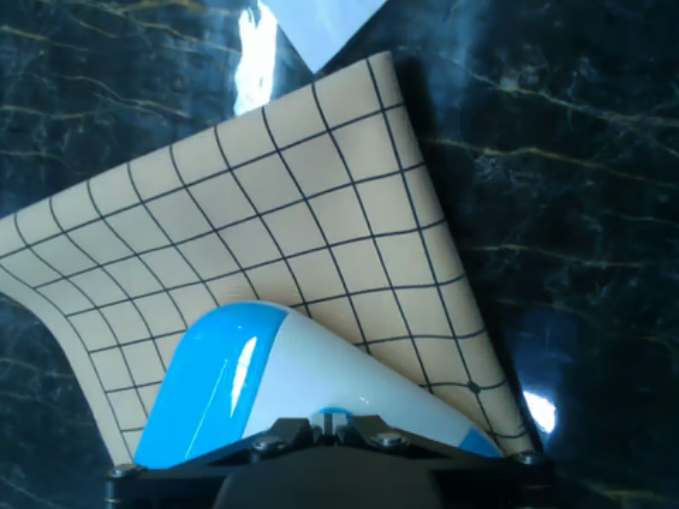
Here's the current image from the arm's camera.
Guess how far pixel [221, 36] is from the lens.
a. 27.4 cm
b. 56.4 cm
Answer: a. 27.4 cm
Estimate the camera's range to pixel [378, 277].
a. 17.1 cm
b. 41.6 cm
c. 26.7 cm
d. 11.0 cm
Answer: c. 26.7 cm
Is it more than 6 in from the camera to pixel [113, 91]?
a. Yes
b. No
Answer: a. Yes
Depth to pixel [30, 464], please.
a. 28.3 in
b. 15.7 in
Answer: b. 15.7 in
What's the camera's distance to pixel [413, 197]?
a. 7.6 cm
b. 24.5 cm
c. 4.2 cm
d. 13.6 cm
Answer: b. 24.5 cm
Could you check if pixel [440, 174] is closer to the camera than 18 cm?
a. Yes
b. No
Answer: b. No
